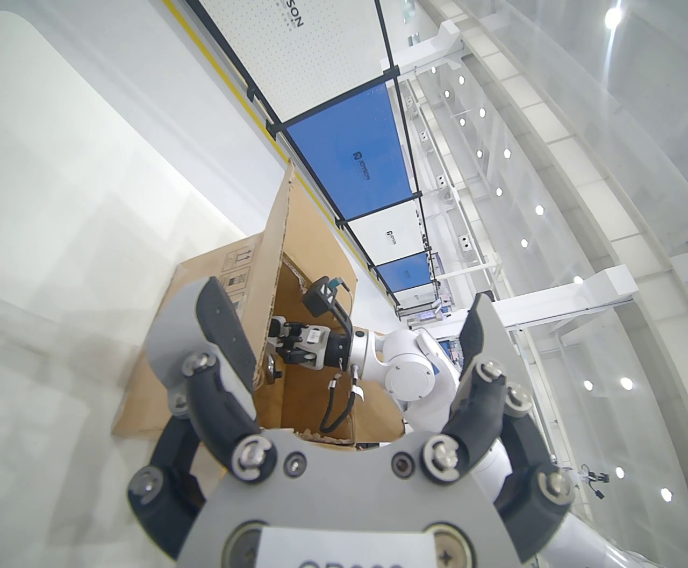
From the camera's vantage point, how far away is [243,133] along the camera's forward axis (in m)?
1.796

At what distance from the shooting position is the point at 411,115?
22.273 feet

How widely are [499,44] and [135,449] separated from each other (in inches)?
320.67

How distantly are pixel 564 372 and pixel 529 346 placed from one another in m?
0.865

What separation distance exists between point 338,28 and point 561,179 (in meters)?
5.432

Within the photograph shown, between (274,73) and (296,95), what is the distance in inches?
8.48

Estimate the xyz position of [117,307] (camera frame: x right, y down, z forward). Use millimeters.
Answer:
(-280, 28, 294)

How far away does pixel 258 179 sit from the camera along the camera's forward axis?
1.854m

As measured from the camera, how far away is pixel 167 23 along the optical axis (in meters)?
1.299

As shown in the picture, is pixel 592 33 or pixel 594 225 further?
pixel 594 225

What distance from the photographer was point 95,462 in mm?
234

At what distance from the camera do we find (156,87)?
115.4cm

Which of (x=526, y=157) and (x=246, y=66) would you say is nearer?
(x=246, y=66)

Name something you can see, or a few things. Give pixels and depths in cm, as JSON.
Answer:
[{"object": "box", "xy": [204, 264], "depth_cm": 35.9}]

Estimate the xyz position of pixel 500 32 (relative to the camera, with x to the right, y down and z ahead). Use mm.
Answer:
(3242, -5502, 5132)

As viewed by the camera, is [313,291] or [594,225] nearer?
[313,291]

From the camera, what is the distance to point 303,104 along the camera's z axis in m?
2.104

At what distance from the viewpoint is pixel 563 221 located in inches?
196.73
